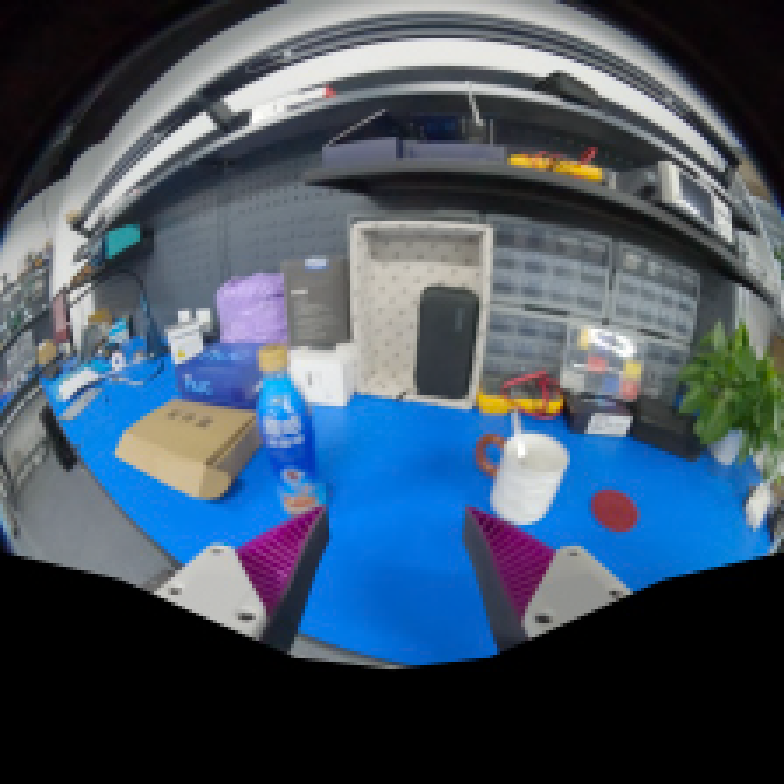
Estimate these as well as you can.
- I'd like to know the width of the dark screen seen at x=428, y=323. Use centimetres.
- 10.4 cm
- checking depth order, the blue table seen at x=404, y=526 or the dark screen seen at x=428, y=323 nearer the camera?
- The blue table
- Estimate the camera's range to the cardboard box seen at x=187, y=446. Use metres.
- 0.369 m
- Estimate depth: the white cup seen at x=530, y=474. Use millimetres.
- 300 mm
